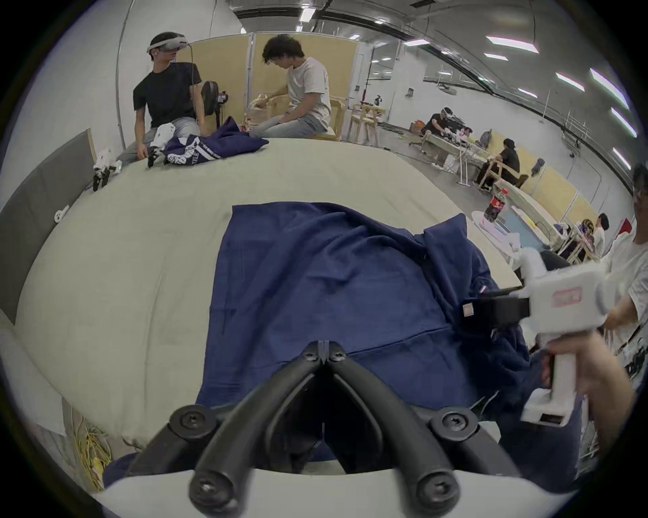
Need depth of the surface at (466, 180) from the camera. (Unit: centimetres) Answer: Approximately 253 centimetres.
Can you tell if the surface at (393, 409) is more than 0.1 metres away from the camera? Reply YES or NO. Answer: NO
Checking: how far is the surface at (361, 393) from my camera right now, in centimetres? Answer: 6 centimetres.
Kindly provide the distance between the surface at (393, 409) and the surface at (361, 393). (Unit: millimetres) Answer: It's about 15 millimetres.
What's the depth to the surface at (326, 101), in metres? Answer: Depth: 1.05 metres.
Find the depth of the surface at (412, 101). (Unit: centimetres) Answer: Somewhere near 514 centimetres.
